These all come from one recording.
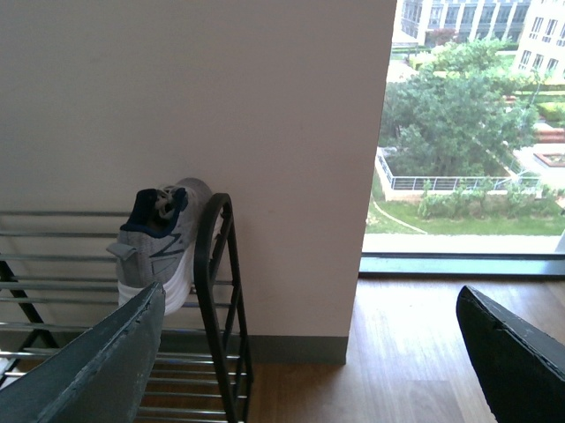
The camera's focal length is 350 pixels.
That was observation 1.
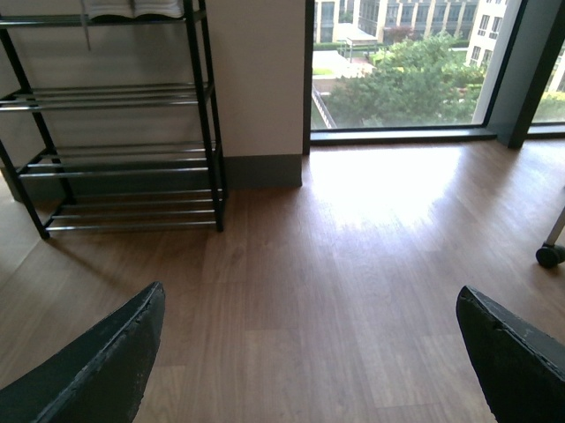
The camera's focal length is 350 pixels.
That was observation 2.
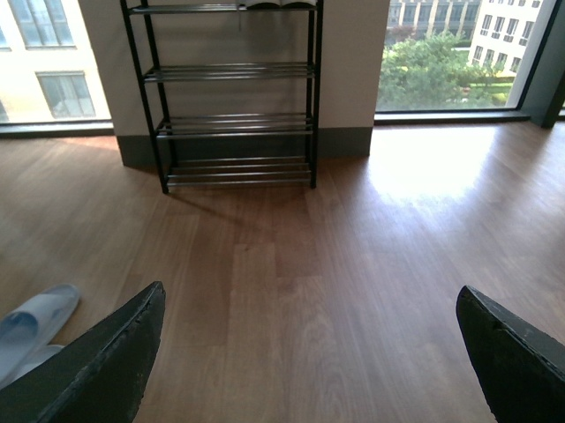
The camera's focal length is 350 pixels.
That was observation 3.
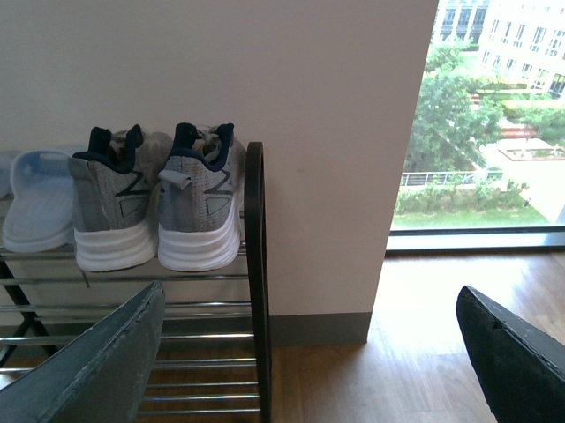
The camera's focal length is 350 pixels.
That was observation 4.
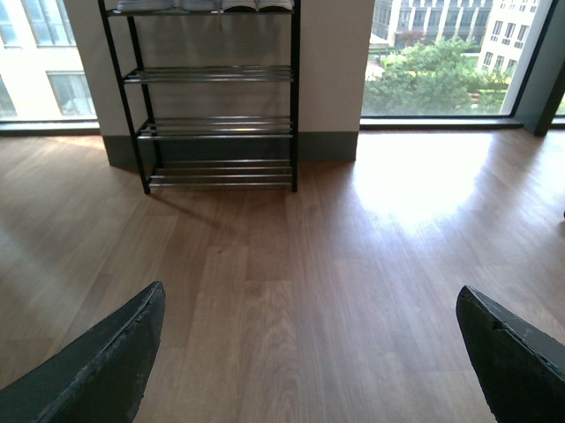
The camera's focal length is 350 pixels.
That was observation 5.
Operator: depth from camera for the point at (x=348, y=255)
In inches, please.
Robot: 35.2 inches
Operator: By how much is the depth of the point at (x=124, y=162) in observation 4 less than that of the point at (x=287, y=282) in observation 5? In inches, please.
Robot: 17.1 inches
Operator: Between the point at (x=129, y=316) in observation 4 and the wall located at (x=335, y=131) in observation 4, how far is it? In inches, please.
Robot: 19.3 inches
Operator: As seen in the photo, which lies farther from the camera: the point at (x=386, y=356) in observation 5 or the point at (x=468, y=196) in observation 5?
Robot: the point at (x=468, y=196) in observation 5
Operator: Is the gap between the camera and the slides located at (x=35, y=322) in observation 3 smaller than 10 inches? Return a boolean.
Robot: false
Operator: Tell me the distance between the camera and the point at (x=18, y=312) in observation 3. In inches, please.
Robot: 26.8 inches
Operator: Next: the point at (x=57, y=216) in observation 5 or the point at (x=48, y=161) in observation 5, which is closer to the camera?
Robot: the point at (x=57, y=216) in observation 5
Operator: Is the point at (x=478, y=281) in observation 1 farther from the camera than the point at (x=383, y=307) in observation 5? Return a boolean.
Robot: true
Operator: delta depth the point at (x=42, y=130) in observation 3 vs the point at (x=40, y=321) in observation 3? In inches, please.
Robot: 31.8 inches
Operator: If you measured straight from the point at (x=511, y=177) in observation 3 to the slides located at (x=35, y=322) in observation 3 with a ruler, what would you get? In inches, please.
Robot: 56.5 inches
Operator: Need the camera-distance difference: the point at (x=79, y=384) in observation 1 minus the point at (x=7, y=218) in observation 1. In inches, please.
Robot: -21.8 inches
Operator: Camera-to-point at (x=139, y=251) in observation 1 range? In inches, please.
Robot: 16.2 inches
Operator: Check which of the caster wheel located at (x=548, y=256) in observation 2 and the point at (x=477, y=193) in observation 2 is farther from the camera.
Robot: the point at (x=477, y=193) in observation 2
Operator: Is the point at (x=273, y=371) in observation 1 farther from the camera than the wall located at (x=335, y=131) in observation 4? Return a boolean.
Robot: true
